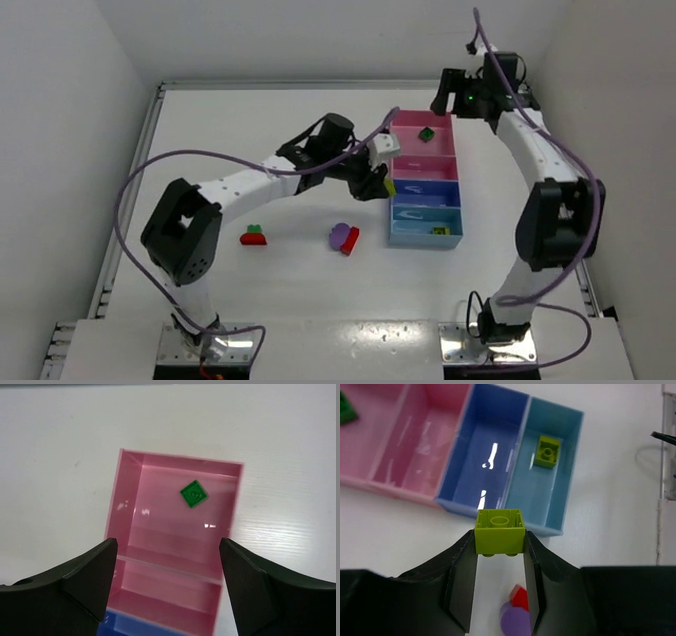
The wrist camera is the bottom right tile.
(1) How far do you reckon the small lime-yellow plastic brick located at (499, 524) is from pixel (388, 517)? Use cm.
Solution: It comes to 21.8 cm.
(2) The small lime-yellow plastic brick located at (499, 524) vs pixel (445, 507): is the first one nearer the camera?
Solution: Yes.
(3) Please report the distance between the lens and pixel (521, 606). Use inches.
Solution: It's 10.0 in away.
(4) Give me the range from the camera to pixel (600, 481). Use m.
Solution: Depth: 0.329 m.
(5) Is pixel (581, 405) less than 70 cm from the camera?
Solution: Yes.
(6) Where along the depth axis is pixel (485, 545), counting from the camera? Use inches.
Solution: Roughly 5.2 in from the viewpoint.
